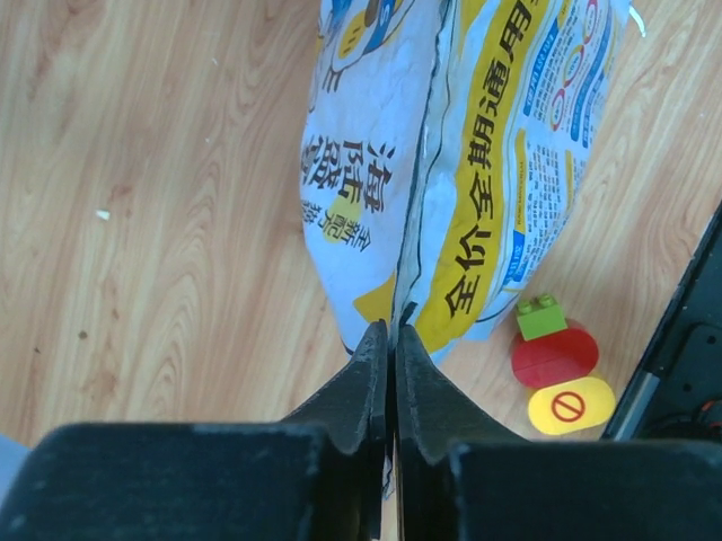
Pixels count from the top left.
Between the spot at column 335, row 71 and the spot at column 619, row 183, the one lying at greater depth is the spot at column 619, row 183.
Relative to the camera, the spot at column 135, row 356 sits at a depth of 47.3 cm.
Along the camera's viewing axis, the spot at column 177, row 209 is 44.1 cm out.
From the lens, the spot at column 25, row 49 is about 45.7 cm away.
